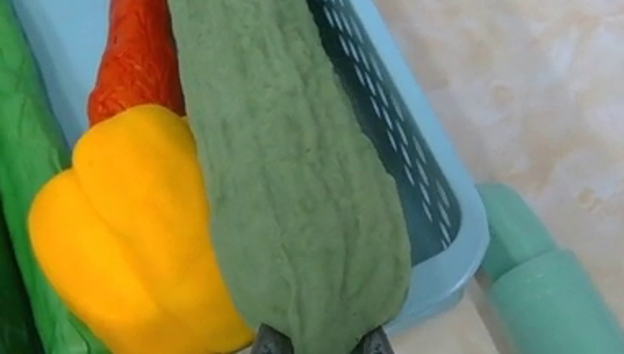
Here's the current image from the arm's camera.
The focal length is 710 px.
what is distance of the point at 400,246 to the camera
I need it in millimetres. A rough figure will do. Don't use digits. one hundred forty-one millimetres
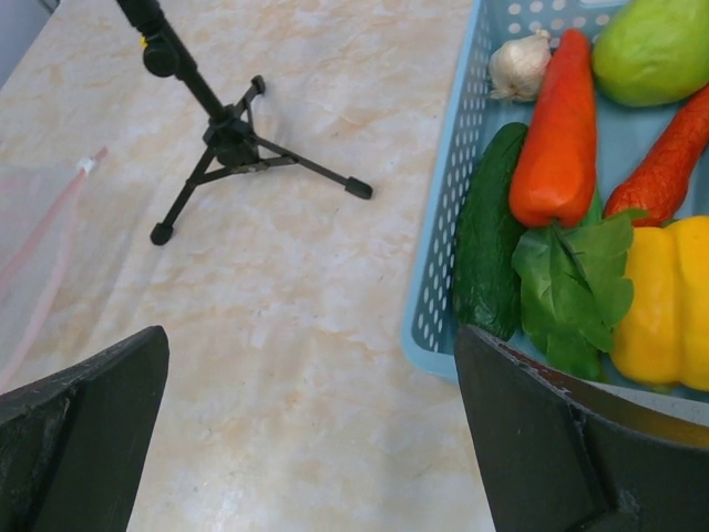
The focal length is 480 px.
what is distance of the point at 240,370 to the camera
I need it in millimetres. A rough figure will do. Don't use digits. three hundred forty-eight millimetres
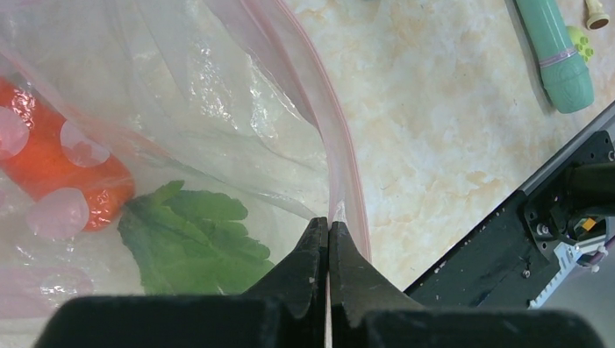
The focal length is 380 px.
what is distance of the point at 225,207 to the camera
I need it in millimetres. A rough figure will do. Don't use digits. two hundred ninety-four millimetres
